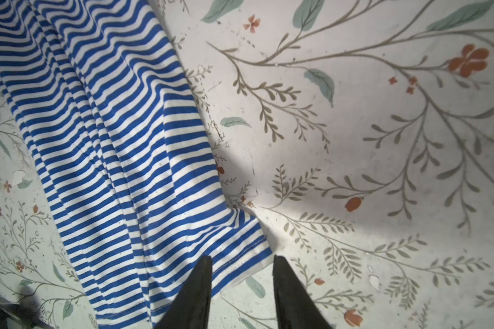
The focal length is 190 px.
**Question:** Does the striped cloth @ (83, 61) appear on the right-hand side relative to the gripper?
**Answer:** No

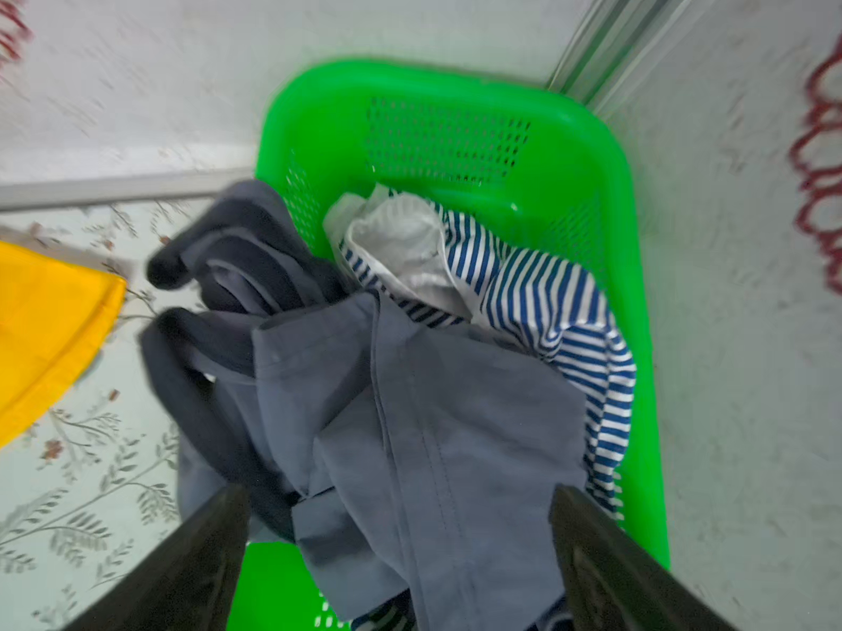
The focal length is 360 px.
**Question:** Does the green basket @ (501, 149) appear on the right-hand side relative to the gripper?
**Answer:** Yes

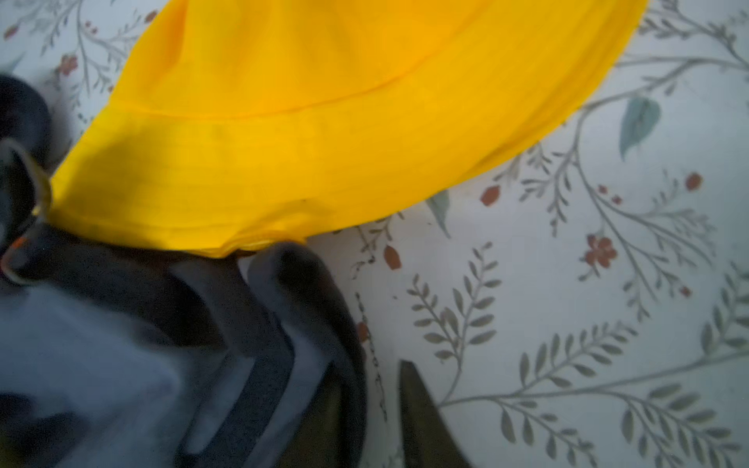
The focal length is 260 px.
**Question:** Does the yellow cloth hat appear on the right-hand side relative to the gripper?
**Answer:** No

